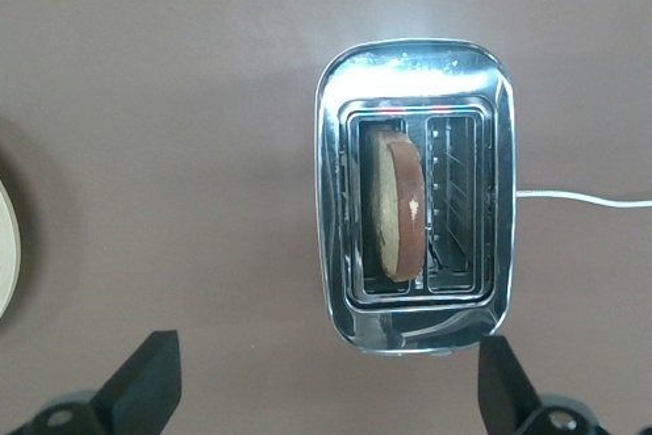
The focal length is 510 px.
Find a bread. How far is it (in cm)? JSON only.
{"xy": [398, 208], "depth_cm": 33.9}
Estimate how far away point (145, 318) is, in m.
0.589
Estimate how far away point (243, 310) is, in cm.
59.2
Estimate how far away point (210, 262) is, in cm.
58.2
